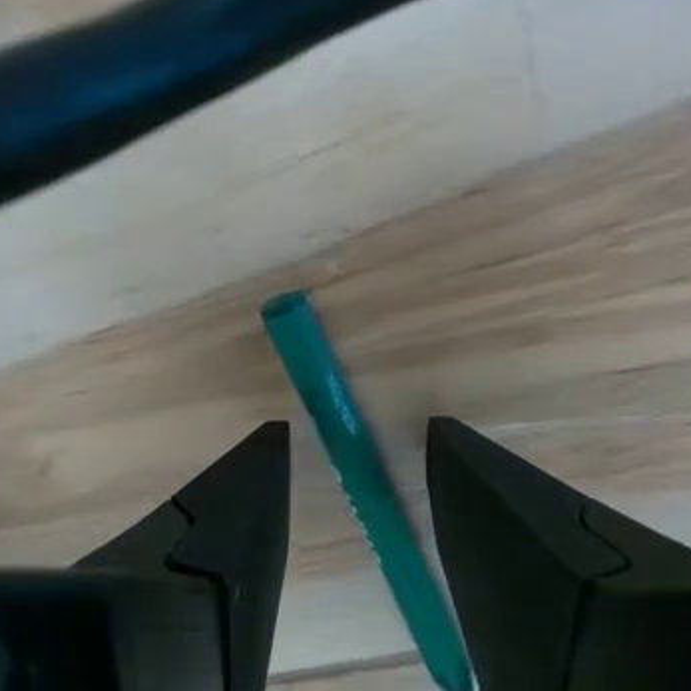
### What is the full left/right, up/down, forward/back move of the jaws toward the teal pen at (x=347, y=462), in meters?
Should be 0.002 m left, 0.006 m down and 0.006 m forward.

